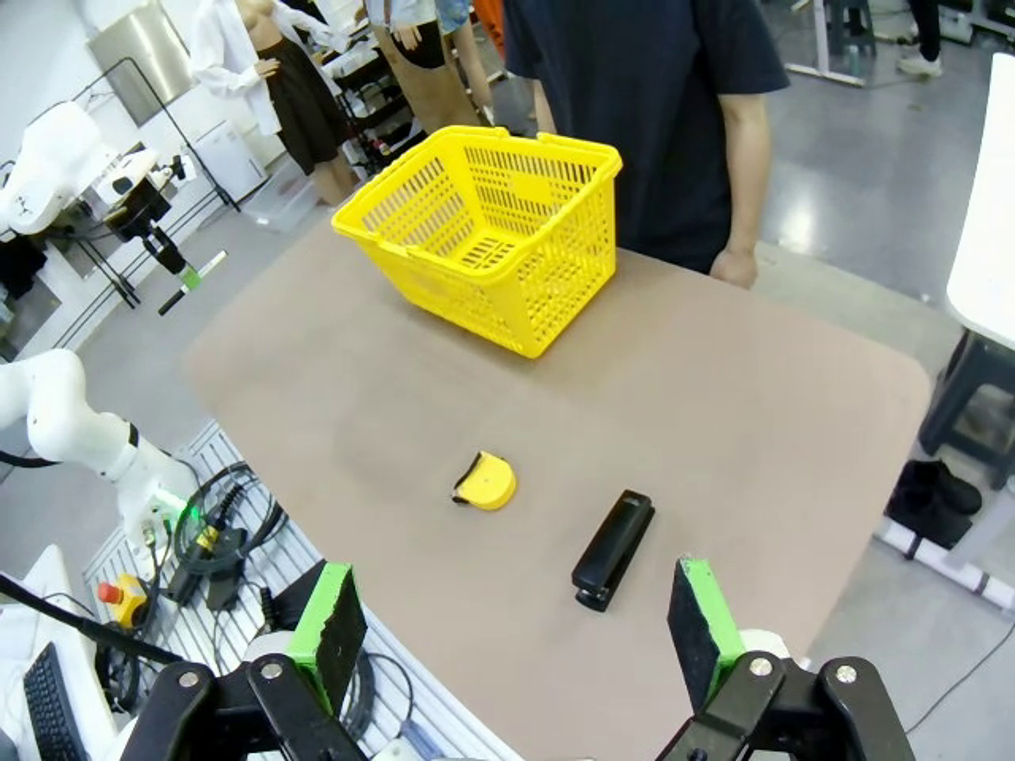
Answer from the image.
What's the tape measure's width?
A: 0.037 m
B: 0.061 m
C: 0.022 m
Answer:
B: 0.061 m
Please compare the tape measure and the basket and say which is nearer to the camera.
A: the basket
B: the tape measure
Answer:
B: the tape measure
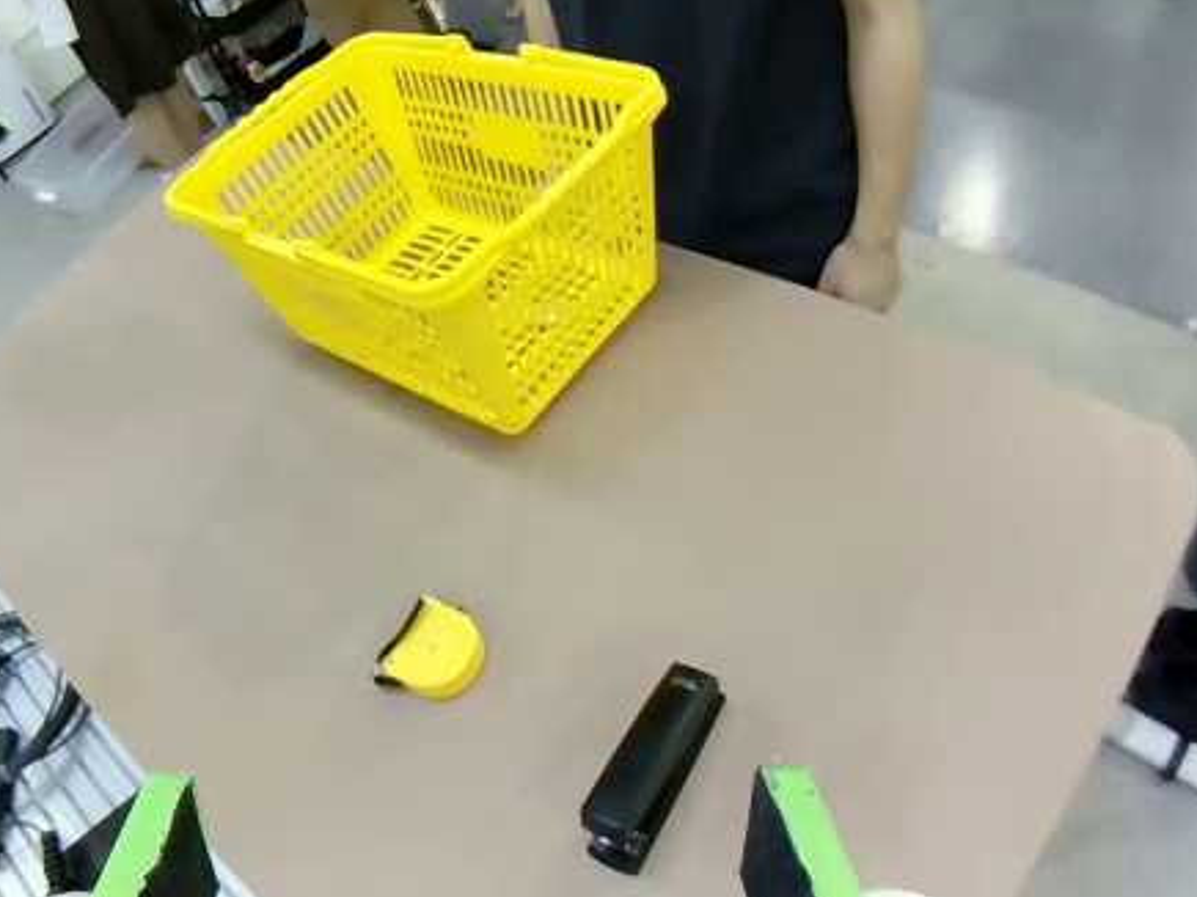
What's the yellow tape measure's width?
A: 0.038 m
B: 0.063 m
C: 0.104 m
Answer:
B: 0.063 m
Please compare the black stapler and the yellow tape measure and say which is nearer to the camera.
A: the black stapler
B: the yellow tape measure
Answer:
A: the black stapler
